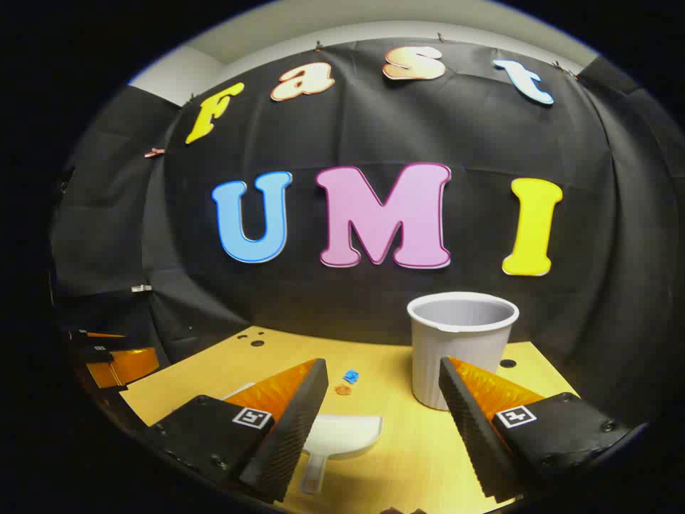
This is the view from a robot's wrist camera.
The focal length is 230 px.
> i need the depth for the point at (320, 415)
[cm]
Around 39.3 centimetres.
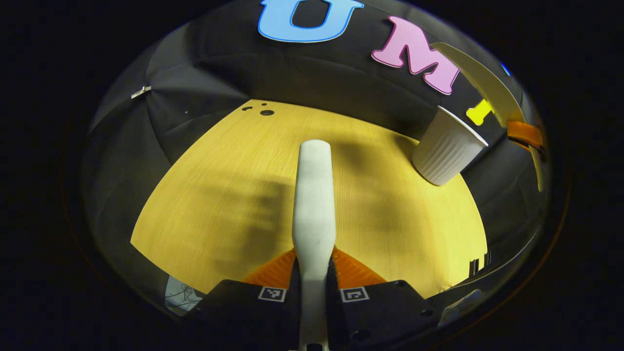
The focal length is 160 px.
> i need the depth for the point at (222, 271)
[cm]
Around 17.7 centimetres.
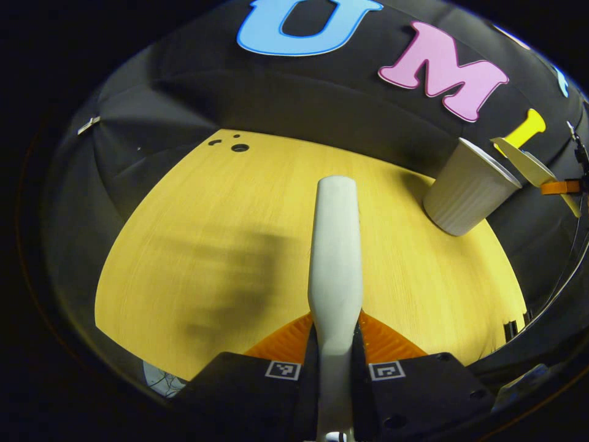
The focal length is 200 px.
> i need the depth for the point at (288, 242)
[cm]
Around 33.6 centimetres.
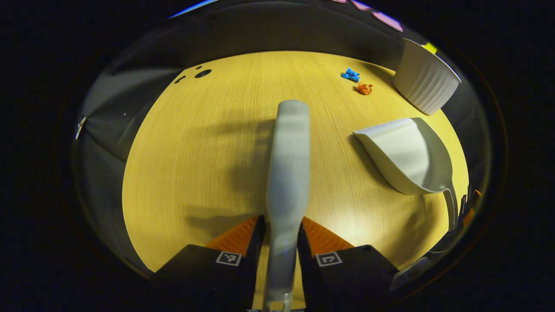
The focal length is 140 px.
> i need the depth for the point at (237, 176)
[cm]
Around 16.7 centimetres.
